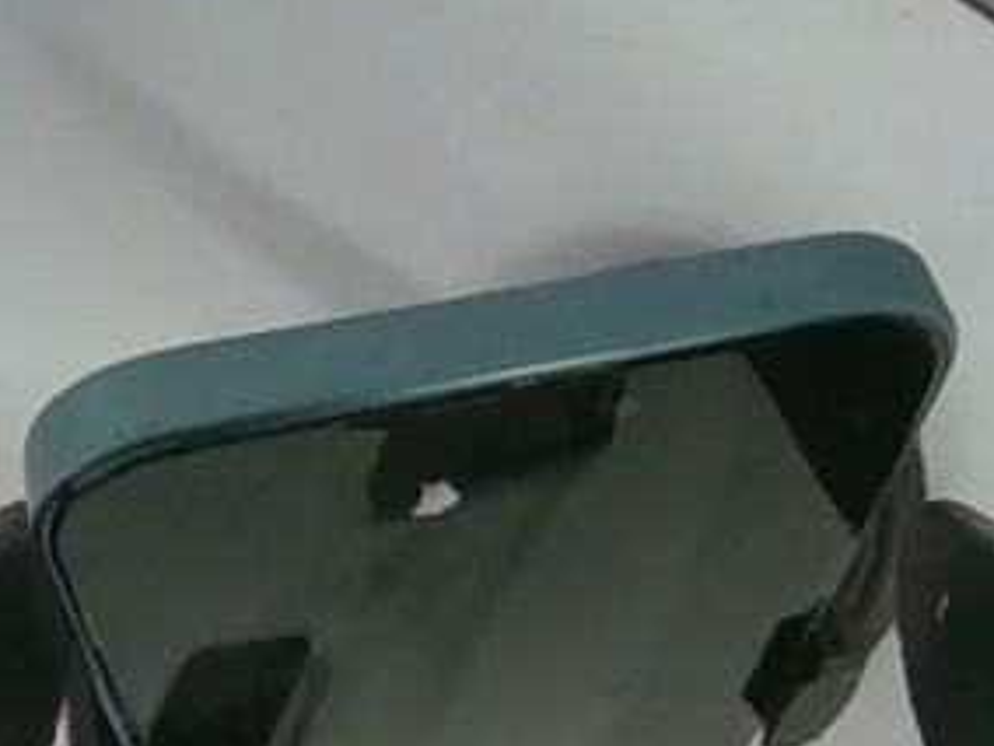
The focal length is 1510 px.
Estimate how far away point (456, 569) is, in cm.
13.2
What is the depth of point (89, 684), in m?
0.133
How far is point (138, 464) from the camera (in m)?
0.109
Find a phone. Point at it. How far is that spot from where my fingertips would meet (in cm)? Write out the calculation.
Where the fingertips would meet: pixel (478, 544), depth ≈ 14.9 cm
Phone: pixel (446, 534), depth ≈ 12.7 cm
Forward = object depth − fingertip depth = 12.7 − 14.9 = -2.2 cm
Right of the fingertips ≈ -0.3 cm
Down from the fingertips ≈ -0.4 cm
Straight-line distance = √(forward² + right² + down²) = √((-2.2)² + (-0.3)² + (-0.4)²) = 2.3 cm
